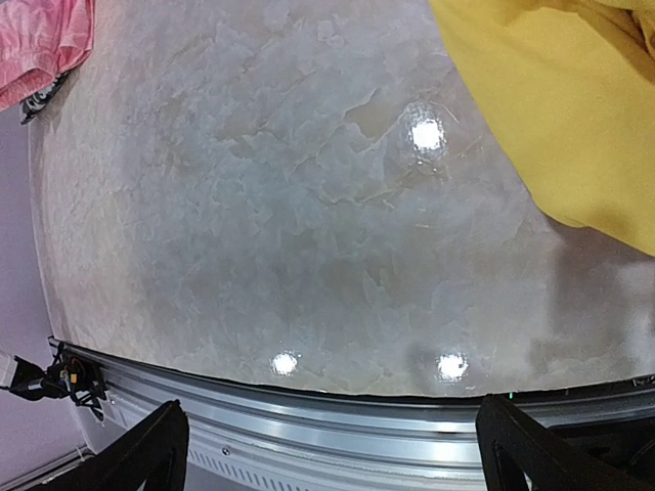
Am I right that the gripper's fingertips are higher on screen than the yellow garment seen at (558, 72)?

no

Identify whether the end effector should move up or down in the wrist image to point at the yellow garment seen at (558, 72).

up

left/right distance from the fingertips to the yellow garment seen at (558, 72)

74 millimeters right

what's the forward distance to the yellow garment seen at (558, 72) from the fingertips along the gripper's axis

40 millimeters

